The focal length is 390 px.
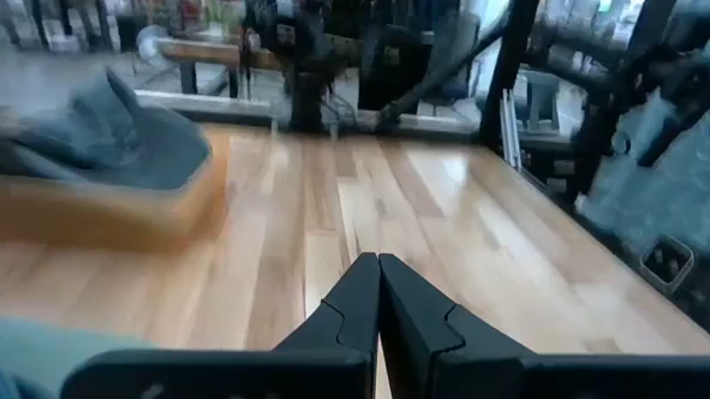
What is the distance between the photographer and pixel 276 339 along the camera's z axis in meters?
0.29

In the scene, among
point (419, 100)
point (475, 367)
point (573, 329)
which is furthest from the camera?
point (419, 100)

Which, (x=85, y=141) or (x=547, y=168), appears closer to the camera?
(x=85, y=141)

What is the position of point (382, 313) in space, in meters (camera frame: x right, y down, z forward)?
(0.006, 0.026, 0.088)

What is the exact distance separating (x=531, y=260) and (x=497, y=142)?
409mm

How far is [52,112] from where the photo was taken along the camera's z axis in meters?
0.43

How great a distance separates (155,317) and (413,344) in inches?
11.24

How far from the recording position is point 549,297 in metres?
0.38

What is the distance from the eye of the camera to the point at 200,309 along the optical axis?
0.31 metres

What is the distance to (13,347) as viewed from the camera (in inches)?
7.51

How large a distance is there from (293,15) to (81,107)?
281 millimetres

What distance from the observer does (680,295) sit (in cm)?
38.2

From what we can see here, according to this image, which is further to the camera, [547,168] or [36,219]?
[547,168]

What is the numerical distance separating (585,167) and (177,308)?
850 mm

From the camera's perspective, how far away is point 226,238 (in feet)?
1.31

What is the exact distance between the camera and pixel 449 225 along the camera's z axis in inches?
18.92

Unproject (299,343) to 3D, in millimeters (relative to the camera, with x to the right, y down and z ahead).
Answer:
(-9, 22, 59)

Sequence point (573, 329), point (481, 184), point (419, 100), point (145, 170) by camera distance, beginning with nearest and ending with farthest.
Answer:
point (573, 329), point (145, 170), point (481, 184), point (419, 100)

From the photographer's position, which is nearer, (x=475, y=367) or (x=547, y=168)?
(x=475, y=367)

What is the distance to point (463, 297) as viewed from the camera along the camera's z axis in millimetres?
362

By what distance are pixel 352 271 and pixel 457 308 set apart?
2.7cm

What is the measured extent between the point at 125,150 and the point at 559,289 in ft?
1.60

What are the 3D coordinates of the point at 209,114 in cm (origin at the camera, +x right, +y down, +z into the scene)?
(-27.7, -16.1, 73.7)
